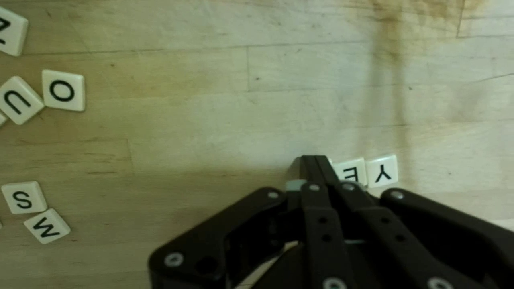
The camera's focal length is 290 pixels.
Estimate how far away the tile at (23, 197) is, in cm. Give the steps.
True span ≈ 2.1 cm
Edge pixels: (5, 199), (43, 195)
Span in the image = √((43 − 5)² + (199 − 195)²) = 38 px
Distance = focal length × true span ÷ span in the image = 290 × 2.1 ÷ 38 = 16.0 cm
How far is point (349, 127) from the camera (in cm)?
16.8
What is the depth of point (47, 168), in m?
0.168
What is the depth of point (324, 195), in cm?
12.2
